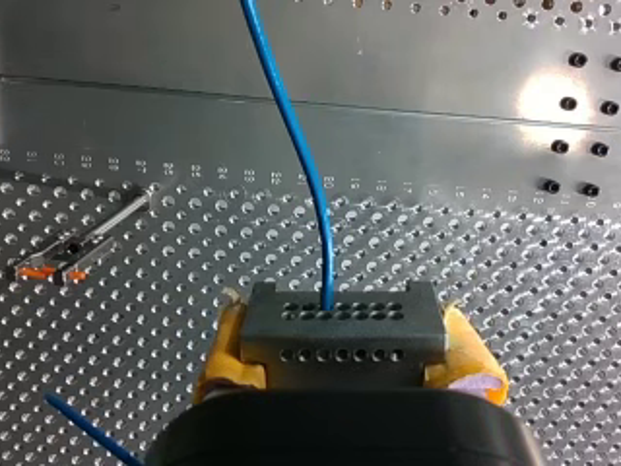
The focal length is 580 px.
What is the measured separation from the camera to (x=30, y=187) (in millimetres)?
448

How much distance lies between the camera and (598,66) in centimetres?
41.1

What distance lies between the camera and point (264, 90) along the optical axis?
423mm

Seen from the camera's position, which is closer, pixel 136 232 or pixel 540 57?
pixel 540 57

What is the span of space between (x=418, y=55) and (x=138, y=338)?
0.31m

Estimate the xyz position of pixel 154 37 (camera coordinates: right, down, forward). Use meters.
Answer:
(-0.108, -0.135, 0.415)

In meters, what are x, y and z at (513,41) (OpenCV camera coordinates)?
(0.142, -0.133, 0.408)

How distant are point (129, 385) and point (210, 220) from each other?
163mm

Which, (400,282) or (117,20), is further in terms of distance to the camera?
(400,282)

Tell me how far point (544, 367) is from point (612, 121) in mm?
204

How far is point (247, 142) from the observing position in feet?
1.42

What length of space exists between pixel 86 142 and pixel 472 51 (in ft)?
0.94

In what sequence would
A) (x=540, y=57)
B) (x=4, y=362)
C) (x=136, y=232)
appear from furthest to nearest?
(x=4, y=362) → (x=136, y=232) → (x=540, y=57)

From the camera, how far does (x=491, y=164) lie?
0.43 metres

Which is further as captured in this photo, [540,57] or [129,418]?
[129,418]

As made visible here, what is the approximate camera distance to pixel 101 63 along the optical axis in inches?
16.58

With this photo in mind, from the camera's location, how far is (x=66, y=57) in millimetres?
421

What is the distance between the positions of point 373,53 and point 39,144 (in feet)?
0.82

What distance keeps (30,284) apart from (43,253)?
174 mm

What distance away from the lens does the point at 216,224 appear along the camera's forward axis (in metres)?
0.45

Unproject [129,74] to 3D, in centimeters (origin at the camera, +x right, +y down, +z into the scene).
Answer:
(-12.8, -11.1, 42.2)

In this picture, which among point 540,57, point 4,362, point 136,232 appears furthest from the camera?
point 4,362

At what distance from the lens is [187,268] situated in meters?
0.46
